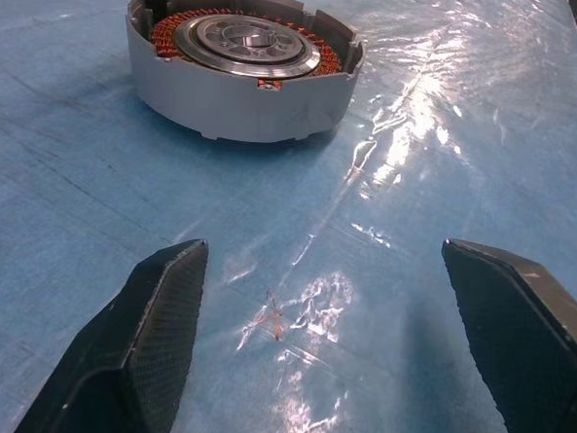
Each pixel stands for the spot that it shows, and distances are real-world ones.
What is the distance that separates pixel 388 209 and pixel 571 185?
103mm

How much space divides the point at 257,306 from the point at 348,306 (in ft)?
0.085

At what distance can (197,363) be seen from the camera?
89 millimetres

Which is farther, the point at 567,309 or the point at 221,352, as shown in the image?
the point at 221,352

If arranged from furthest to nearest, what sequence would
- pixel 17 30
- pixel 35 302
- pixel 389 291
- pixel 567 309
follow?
pixel 17 30 → pixel 389 291 → pixel 35 302 → pixel 567 309

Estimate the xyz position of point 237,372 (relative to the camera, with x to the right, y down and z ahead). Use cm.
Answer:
(-1.2, 3.6, 8.9)

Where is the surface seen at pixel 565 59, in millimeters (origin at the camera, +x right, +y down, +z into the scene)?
(238, -135, 329)

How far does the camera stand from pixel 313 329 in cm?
10.1

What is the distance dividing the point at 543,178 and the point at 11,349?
0.206 metres

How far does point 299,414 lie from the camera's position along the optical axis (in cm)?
8.5

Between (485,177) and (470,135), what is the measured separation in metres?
0.037

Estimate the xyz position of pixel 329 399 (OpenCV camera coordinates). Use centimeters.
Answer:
(1.0, 4.3, 8.9)

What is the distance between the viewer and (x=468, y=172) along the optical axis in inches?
6.54

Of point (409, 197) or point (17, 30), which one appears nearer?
point (409, 197)

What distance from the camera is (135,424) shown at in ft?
0.204

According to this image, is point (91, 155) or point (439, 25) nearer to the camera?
point (91, 155)

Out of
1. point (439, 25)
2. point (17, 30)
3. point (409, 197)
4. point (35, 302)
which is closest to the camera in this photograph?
point (35, 302)

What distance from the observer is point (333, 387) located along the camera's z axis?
9.1cm

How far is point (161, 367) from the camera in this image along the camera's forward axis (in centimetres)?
6.9

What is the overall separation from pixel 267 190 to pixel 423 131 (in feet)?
0.310

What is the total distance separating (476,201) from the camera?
15.1 cm

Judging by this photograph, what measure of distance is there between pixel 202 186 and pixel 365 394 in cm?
8.0

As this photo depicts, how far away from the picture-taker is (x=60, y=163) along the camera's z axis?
0.122 m
